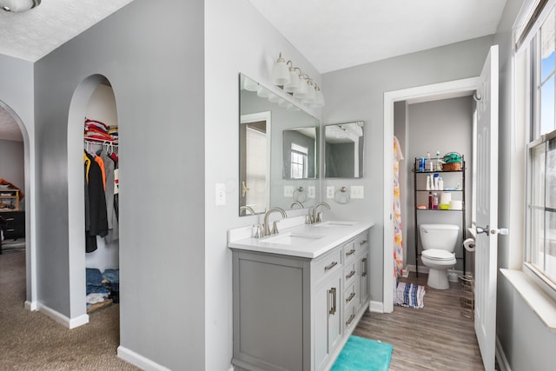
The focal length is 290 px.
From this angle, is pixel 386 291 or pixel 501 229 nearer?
pixel 501 229

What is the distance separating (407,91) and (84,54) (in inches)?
110

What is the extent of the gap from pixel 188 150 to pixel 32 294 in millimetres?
2535

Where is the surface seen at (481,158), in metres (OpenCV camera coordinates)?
(1.47, -0.19, 2.08)

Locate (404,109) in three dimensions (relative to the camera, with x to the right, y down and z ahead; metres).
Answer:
(1.71, -1.03, 3.91)

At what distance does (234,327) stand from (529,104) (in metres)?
2.21

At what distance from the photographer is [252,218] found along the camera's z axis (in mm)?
2047

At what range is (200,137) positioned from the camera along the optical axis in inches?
64.4

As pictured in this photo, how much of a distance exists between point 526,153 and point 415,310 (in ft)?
5.88

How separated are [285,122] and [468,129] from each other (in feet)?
9.16

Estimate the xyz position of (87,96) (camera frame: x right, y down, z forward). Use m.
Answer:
(-1.65, -0.77, 2.51)

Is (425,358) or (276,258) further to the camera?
(425,358)

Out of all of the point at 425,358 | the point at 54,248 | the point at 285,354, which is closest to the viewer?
the point at 285,354

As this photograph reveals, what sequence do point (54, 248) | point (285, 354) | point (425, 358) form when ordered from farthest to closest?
1. point (54, 248)
2. point (425, 358)
3. point (285, 354)

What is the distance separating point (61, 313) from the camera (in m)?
2.58

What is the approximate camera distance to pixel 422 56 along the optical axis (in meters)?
2.68

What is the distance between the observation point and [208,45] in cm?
164

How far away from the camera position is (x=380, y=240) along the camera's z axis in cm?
284

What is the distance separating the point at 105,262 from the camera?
3373mm

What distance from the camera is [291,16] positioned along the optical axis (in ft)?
7.12

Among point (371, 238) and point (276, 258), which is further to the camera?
point (371, 238)

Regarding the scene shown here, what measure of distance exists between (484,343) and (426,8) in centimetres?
231

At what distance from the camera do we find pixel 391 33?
94.0 inches
